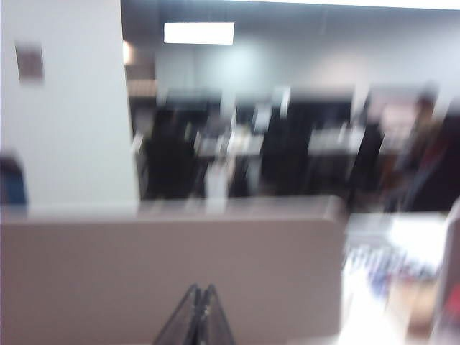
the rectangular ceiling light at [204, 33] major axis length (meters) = 0.887
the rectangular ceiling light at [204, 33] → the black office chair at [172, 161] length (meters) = 2.365
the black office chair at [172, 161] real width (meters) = 0.369
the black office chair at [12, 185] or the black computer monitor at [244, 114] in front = black office chair
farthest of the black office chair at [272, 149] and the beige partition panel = black office chair
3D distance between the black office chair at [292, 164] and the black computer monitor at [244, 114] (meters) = 1.039
